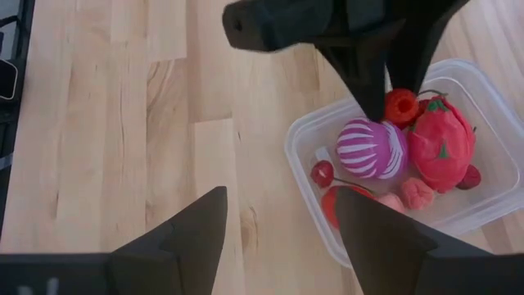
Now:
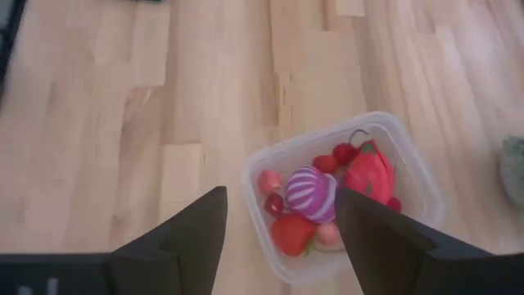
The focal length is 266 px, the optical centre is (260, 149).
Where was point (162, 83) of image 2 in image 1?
[184, 56]
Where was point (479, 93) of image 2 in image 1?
out of view
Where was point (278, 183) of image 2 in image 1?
[327, 151]
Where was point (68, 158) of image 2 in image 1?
[94, 145]
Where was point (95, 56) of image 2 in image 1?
[111, 35]
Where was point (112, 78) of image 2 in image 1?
[131, 55]
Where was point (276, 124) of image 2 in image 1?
[316, 88]
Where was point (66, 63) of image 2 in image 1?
[82, 45]
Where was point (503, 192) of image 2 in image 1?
out of view
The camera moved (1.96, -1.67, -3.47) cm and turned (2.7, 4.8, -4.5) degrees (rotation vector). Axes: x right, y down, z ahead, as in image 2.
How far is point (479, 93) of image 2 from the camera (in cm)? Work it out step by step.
Match in image 1: out of view, so can't triangulate
Depth ~ 34.1 cm
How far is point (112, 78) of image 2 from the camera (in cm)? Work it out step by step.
Match in image 1: (131, 55)
Lens distortion: small
Corrected for the turn = (131, 55) rotated by (-2.7, -4.8, 4.5) degrees = (112, 54)
Parallax in y = 54 - 78 = -24 px
Pixels from centre = 54 - 149 = -95 px
Depth = (focal length * move down - pixels from centre * move ahead) / parallax = (266 * (-1.67) - (-95) * (-3.47)) / (-24) = (-444.22 - 329.65) / (-24) = -773.87 / (-24) = 32.2 cm
